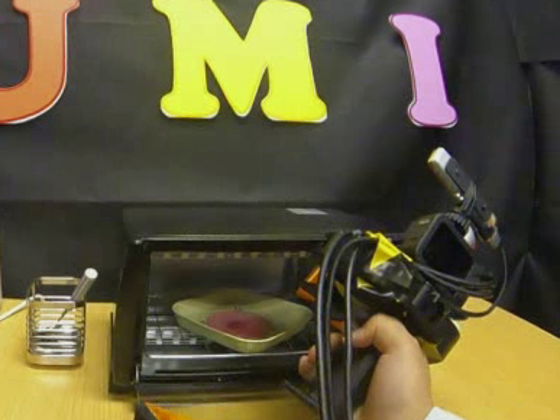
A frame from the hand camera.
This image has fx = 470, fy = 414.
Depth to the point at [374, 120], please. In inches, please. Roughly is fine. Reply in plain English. The point at [374, 120] is at a depth of 37 inches.
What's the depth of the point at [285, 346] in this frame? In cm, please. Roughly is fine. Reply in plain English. Relative to the camera, the point at [285, 346] sits at a depth of 50 centimeters.
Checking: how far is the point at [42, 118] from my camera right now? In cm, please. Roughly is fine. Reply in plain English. The estimated depth of the point at [42, 118] from the camera is 69 centimeters.
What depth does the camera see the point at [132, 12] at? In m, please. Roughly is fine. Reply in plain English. From where the picture was taken, the point at [132, 12] is about 0.76 meters away.
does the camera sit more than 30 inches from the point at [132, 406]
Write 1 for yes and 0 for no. 0
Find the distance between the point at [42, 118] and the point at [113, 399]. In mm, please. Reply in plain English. The 3D distance between the point at [42, 118] and the point at [113, 399] comes to 542 millimeters.
